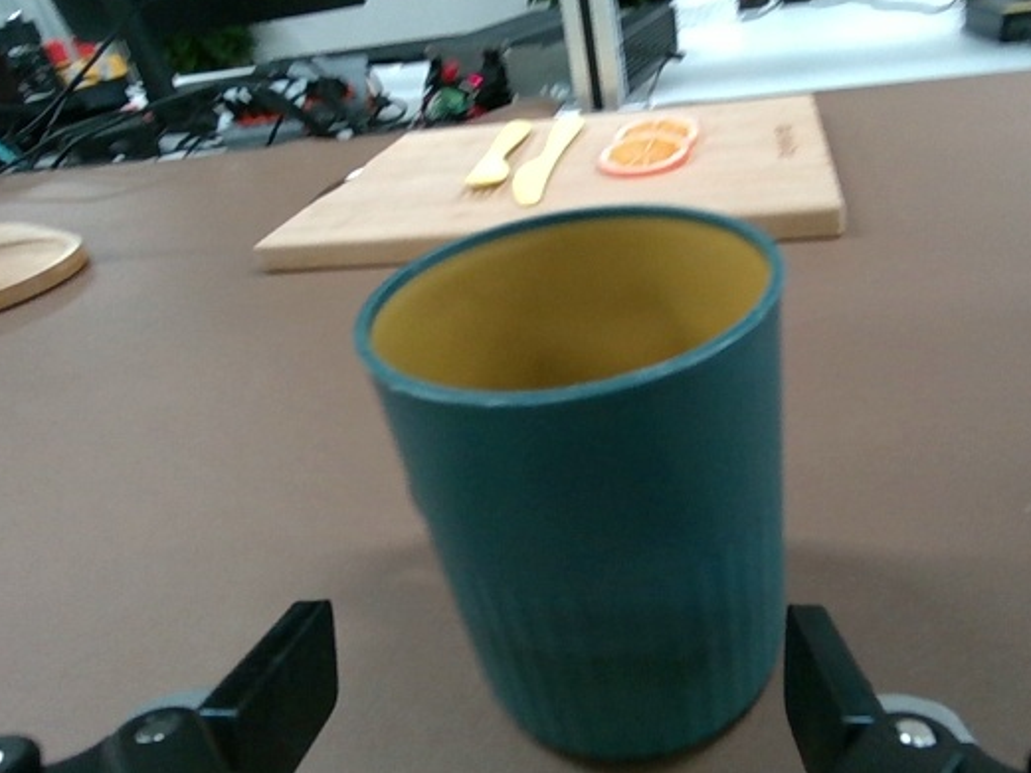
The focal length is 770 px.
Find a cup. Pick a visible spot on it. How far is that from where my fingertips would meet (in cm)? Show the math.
Where the fingertips would meet: at (559, 648), depth ≈ 16.4 cm
Cup: at (580, 469), depth ≈ 12.0 cm
Forward = object depth - fingertip depth = 12.0 - 16.4 = -4.4 cm
Right of the fingertips ≈ 0.6 cm
Down from the fingertips ≈ -4.5 cm
Distance = √(forward² + right² + down²) = √((-4.4)² + 0.6² + (-4.5)²) = 6.3 cm
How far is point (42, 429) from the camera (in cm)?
31.8
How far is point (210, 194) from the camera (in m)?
0.620
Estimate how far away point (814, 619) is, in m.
0.140
